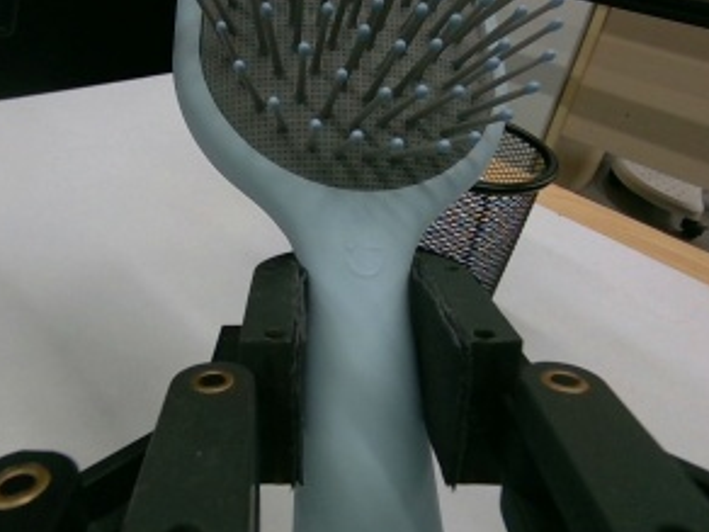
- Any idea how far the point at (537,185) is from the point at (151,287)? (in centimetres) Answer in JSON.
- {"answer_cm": 20.2}
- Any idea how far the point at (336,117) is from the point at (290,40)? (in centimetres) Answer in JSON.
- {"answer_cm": 1.5}
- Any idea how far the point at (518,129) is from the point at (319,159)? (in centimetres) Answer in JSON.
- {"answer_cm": 21.7}
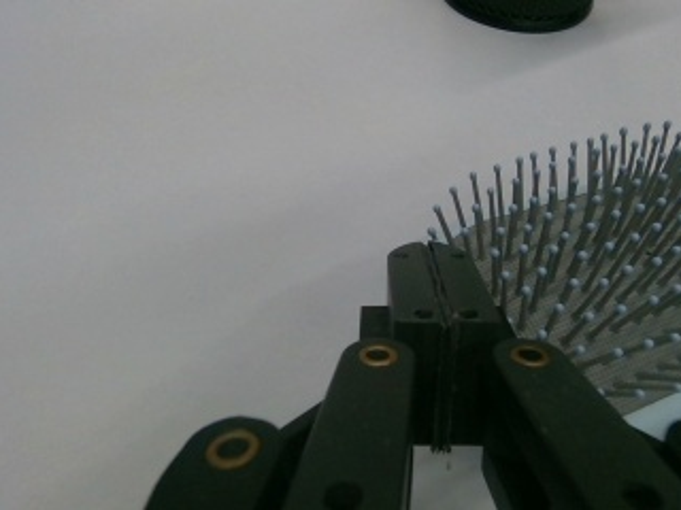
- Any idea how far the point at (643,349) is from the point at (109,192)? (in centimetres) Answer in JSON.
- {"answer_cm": 16.7}
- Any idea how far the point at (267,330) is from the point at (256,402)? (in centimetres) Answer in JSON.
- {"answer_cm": 2.1}
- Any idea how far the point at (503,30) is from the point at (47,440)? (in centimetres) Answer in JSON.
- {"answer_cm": 24.6}
